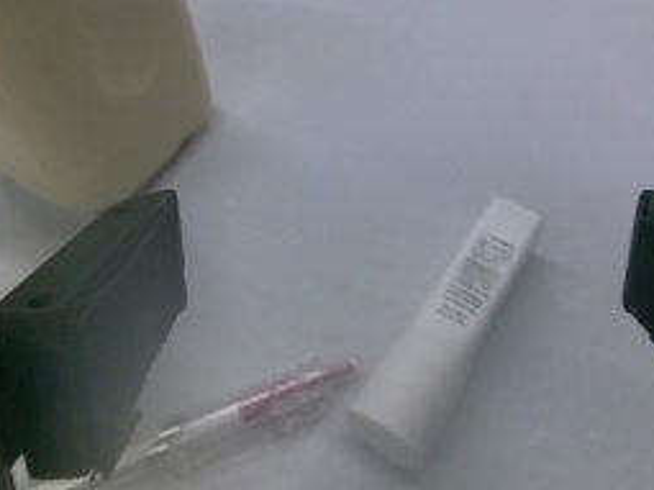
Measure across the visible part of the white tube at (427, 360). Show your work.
True span ≈ 8.9 cm
Opposite edges: (377, 449), (516, 206)
Apparent span = sqrt((516 - 377)^2 + (449 - 206)^2) = 280 px
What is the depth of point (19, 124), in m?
0.171
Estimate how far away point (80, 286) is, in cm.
6.8
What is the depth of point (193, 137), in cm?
24.3
